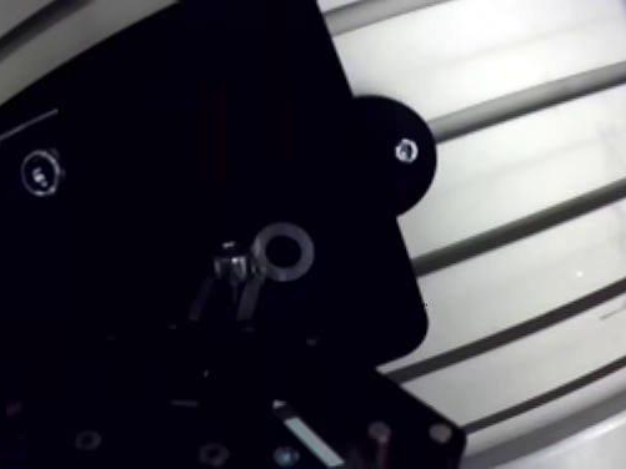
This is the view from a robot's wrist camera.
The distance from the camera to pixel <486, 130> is 171 millimetres.
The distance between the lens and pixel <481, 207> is 180 millimetres.
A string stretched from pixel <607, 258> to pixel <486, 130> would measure 88 millimetres.
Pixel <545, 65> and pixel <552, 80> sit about 7 millimetres from each other.
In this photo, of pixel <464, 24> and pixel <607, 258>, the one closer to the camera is pixel <464, 24>.
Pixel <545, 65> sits 160 millimetres from the camera.
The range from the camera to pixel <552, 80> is 162 millimetres.
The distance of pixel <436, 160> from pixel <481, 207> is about 32 millimetres.
